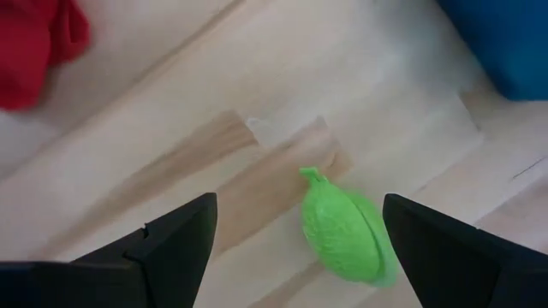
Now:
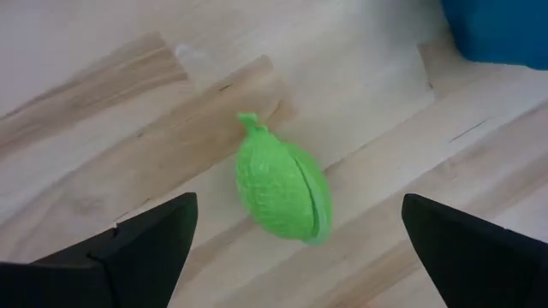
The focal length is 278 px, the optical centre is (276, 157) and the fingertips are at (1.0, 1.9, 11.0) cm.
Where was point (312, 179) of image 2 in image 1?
[372, 221]
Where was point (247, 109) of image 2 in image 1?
[307, 164]
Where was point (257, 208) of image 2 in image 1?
[324, 251]
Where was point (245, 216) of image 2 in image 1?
[313, 261]
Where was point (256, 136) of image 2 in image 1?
[318, 186]
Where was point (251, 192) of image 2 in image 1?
[318, 236]
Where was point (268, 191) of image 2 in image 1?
[333, 234]
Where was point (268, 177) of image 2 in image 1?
[333, 221]
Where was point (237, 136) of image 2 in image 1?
[301, 188]
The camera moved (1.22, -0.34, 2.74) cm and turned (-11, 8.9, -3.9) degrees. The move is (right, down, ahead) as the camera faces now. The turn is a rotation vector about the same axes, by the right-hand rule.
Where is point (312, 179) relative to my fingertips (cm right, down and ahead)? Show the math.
Same point in image 1: (372, 221)
Lens distortion: small
Corrected for the turn = (372, 221) rotated by (11, -8.9, 3.9) degrees = (321, 170)
Shift in x = 321 - 312 = 9 px, too small to triangulate
Estimated depth ≈ 16.9 cm
Right of the camera = (x - centre x) × depth / focal length = (312 - 276) × 16.9 / 278 = 2.2 cm
Down from the camera = (y - centre y) × depth / focal length = (179 - 157) × 16.9 / 278 = 1.3 cm
Offset = (right, down, depth) - fingertips = (2.2, 1.3, 16.9) - (1.0, 1.9, 11.0) = (1.2, -0.6, 5.9) cm
Between the fingers? no
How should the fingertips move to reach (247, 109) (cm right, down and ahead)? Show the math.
Same point in image 1: (307, 164)
Lens distortion: small
Corrected for the turn = (307, 164) rotated by (11, -8.9, 3.9) degrees = (265, 111)
Shift in x = 265 - 247 = 18 px
Pixels from centre = 265 - 276 = -11 px
Depth = (focal length × move right - pixels from centre × move ahead) / shift = (278 × 1.22 - (-11) × 2.74) / 18 = (339.16 - (-30.14)) / 18 = 369.3 / 18 = 20.5 cm
Right of the camera = (x - centre x) × depth / focal length = (247 - 276) × 20.5 / 278 = -2.1 cm
Down from the camera = (y - centre y) × depth / focal length = (109 - 157) × 20.5 / 278 = -3.5 cm
Offset = (right, down, depth) - fingertips = (-2.1, -3.5, 20.5) - (1.0, 1.9, 11.0) = (-3.1, -5.4, 9.5) cm
Between the fingers? no
